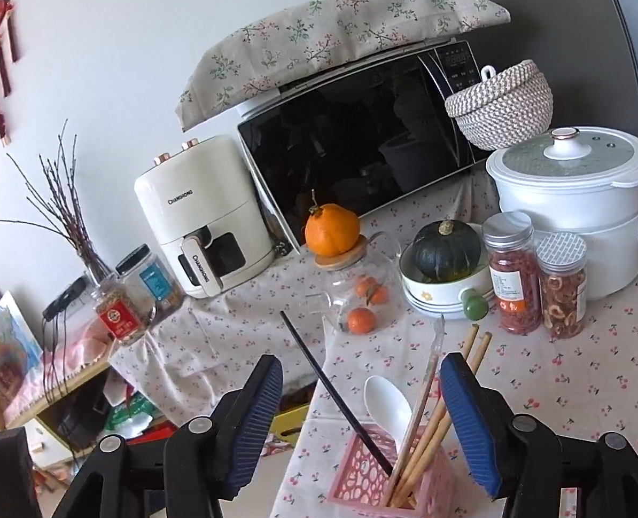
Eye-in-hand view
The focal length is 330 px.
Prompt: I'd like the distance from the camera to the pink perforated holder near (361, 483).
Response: approx. 0.231 meters

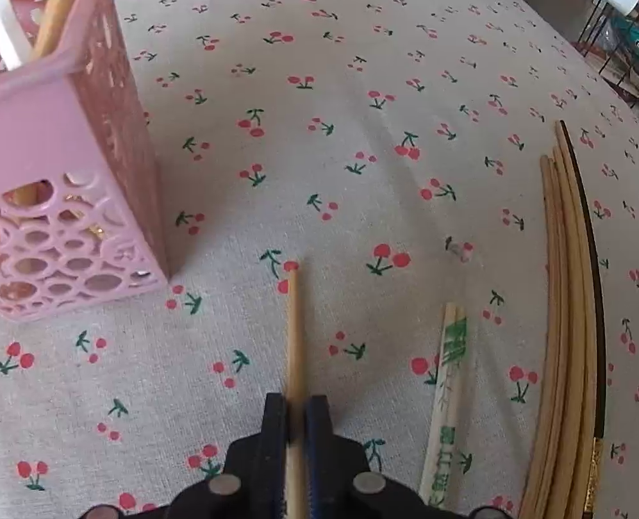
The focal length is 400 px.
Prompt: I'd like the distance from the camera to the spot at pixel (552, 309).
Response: approx. 0.151 meters

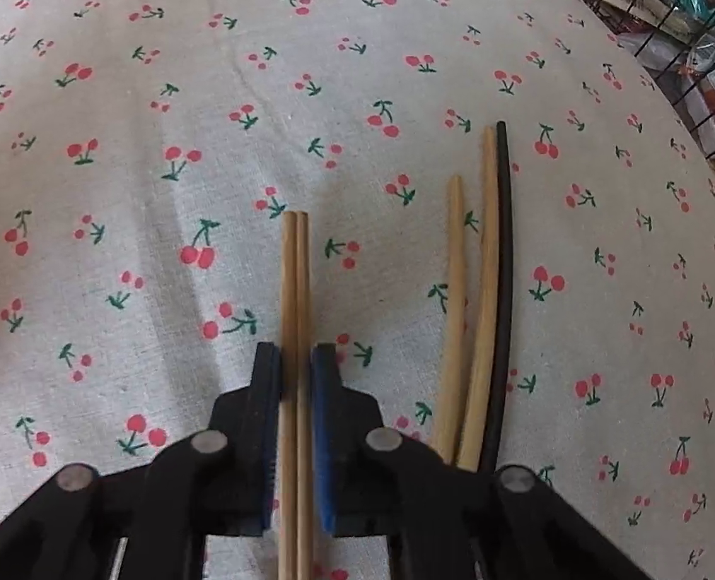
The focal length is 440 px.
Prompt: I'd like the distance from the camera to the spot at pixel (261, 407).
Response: approx. 0.091 meters

